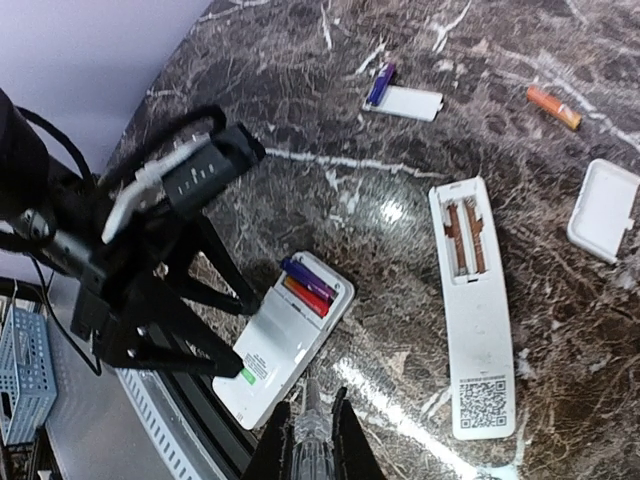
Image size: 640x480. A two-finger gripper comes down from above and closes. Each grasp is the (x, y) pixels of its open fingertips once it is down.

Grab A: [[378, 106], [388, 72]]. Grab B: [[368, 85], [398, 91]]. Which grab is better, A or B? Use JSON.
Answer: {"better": "B", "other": "too_narrow"}

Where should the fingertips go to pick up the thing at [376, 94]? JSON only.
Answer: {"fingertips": [[367, 84], [400, 90]]}

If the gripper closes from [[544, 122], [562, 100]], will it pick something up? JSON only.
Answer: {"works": true}

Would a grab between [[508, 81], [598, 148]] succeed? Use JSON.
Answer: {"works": true}

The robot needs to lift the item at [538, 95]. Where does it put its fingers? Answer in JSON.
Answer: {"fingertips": [[541, 125], [563, 97]]}

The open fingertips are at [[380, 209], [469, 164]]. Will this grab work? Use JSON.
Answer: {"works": false, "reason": "slips"}

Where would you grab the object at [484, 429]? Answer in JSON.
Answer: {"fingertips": [[432, 313], [524, 298]]}

